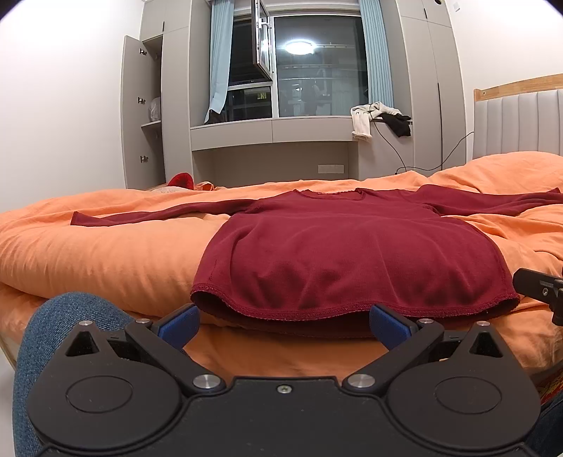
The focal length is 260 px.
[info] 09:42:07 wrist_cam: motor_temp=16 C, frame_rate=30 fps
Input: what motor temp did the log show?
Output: the log showed a motor temp of 16 C.
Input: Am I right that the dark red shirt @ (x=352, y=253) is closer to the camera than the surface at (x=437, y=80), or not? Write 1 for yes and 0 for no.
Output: 1
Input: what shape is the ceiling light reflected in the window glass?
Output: it looks like a rounded oval.
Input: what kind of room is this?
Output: a bedroom
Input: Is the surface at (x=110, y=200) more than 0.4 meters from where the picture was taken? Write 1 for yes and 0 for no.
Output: 1
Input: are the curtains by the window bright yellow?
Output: no, the curtains are light blue.
